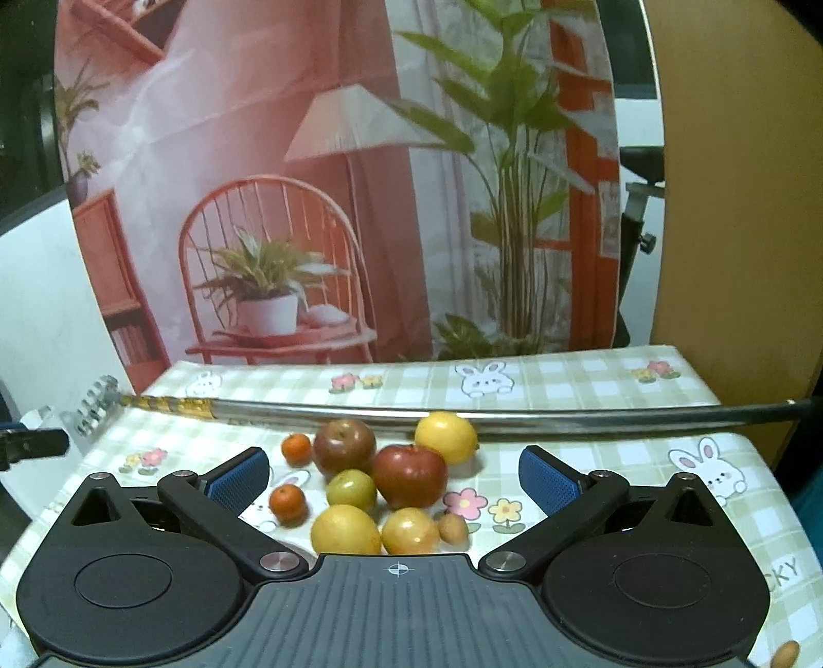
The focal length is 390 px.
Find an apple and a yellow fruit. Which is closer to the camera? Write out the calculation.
Apple: at (410, 476), depth ≈ 32.1 cm
Yellow fruit: at (444, 432), depth ≈ 36.6 cm
Compare the depths: 32.1 < 36.6
Closer to the camera: apple
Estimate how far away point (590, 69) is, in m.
0.466
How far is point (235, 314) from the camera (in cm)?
79.0
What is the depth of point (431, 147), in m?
0.587
